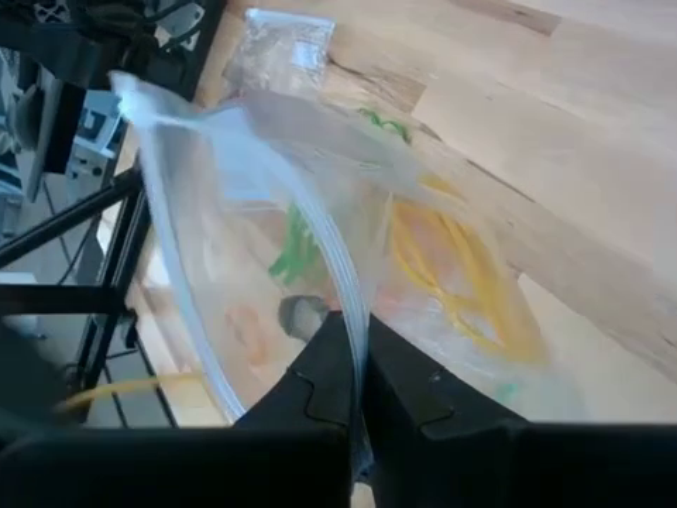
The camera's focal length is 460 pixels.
1. How far away from the viewer does the surface at x=240, y=92 sit in inches?
19.7
2. Pick the farther one: the surface at x=61, y=153 or the surface at x=305, y=41.
surface at x=61, y=153
3. For the surface at x=657, y=212 and the surface at x=491, y=133, which is farther from the camera?
surface at x=491, y=133
4. What's the camera depth reading for the surface at x=0, y=216 in inches?
161.9
5. depth of the surface at x=289, y=34
(Unit: inches)
17.4
